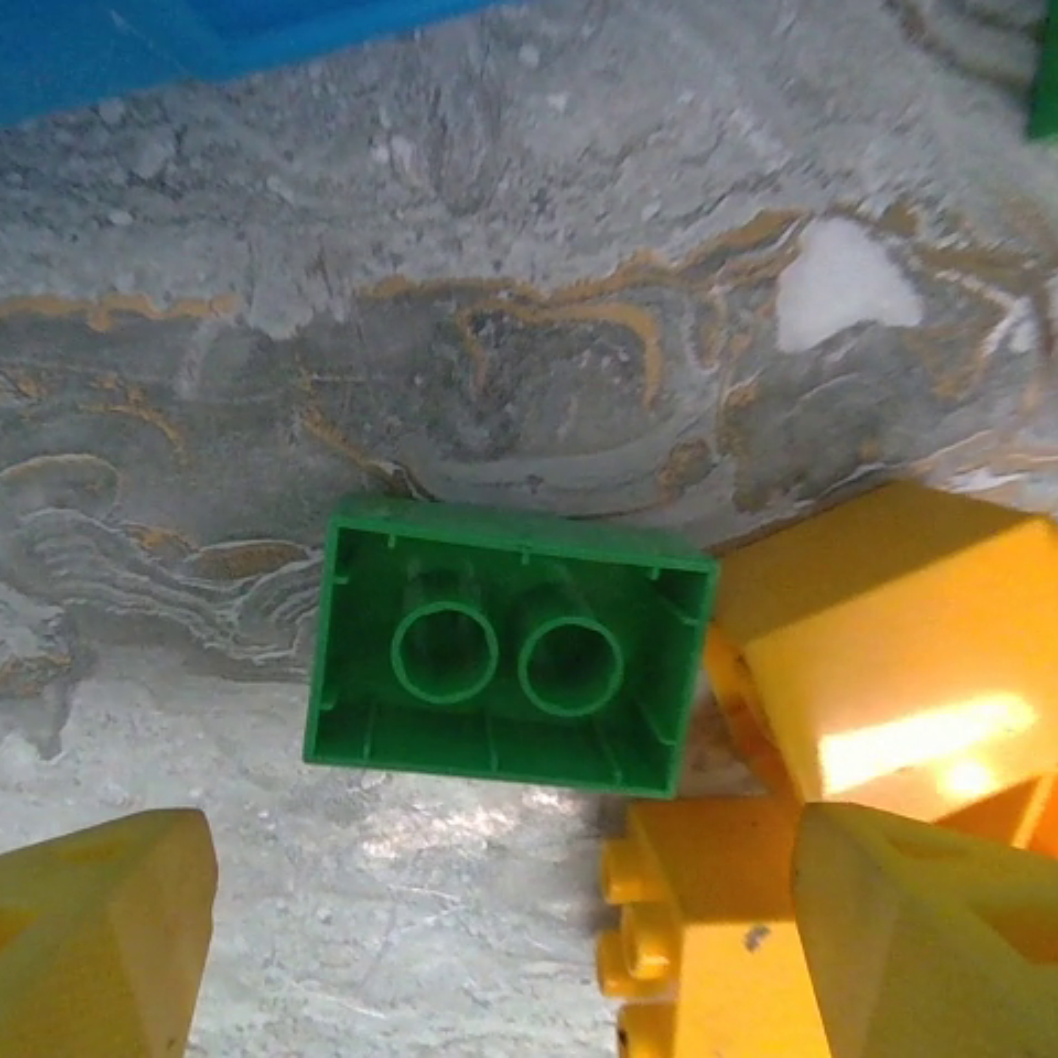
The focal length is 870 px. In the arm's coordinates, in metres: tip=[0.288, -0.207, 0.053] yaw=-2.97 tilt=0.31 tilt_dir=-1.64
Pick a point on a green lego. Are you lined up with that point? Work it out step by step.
Green lego: at (501, 644)
Going straight down, the gripper lands at: (491, 787)
Error right in the image ≈ 0.002 m
Error up in the image ≈ 0.015 m
Image right, in the arm's axes = (cos(yaw), sin(yaw)) = (cos(-2.97), sin(-2.97)) = (-0.985, -0.171)
Image up, in the arm's axes = (-sin(yaw), cos(yaw)) = (0.171, -0.985)
Move = error right · image right + error up · image up = 0.002 · (-0.985, -0.171) + 0.015 · (0.171, -0.985) = (0.001, -0.015) m
Goal = tip + move = (0.288, -0.207) + (0.001, -0.015) = (0.289, -0.222) m
Distance to move = √(0.001² + (-0.015)²) = 0.015 m
Lined up (within 0.02 m)? 0.015 < 0.02, so yes
